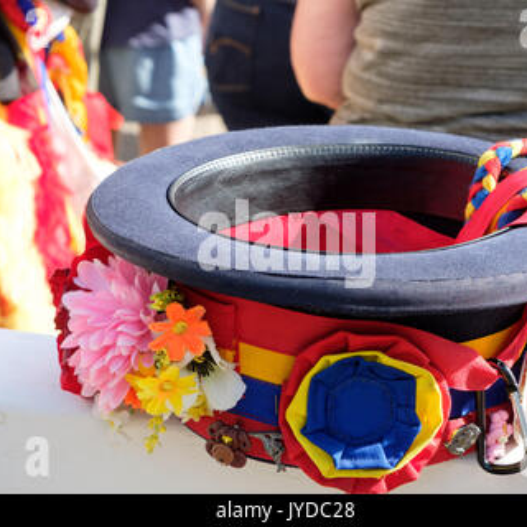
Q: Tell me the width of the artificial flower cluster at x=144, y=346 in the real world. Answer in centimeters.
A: 10.5 centimeters
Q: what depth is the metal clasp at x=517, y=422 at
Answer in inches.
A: 29.3 inches
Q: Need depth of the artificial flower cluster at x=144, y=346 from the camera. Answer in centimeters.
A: 73.7 centimeters
